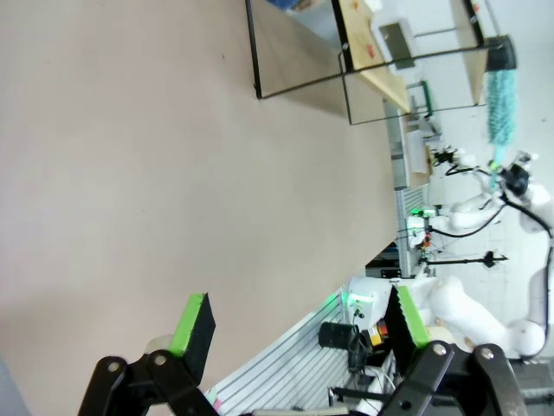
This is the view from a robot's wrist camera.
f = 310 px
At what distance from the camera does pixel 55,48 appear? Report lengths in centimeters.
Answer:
About 21.0cm
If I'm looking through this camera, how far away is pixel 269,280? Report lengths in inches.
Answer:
About 18.3in
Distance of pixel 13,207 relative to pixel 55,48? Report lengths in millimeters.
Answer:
About 150mm
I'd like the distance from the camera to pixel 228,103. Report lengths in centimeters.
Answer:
About 41.3cm
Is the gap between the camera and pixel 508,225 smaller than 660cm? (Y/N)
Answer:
Y
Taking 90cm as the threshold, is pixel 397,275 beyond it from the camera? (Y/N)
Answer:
Y
